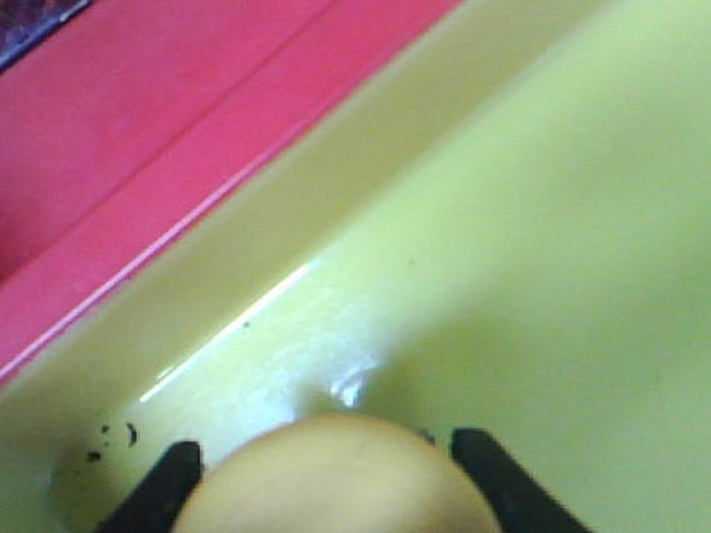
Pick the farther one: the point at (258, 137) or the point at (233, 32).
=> The point at (233, 32).
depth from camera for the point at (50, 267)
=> 14.1 centimetres.
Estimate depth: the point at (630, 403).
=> 15.6 centimetres.
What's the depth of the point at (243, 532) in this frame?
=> 8.4 centimetres.
